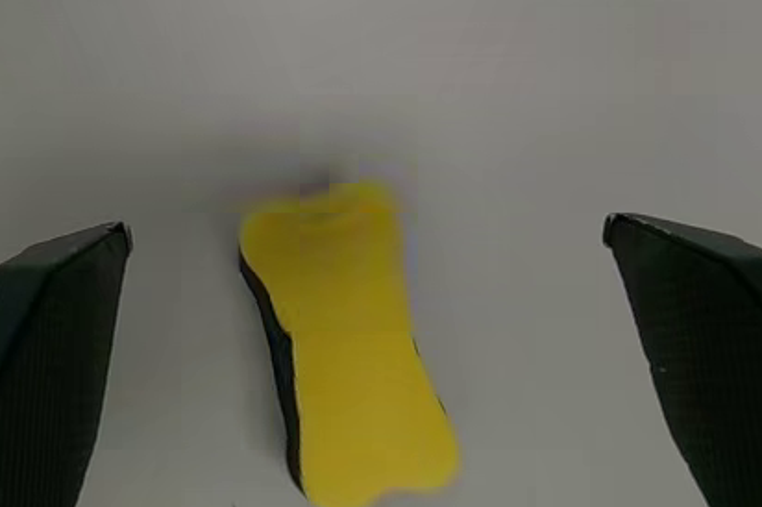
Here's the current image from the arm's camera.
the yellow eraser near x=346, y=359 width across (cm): 3
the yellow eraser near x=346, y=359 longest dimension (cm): 7
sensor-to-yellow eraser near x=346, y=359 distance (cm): 16
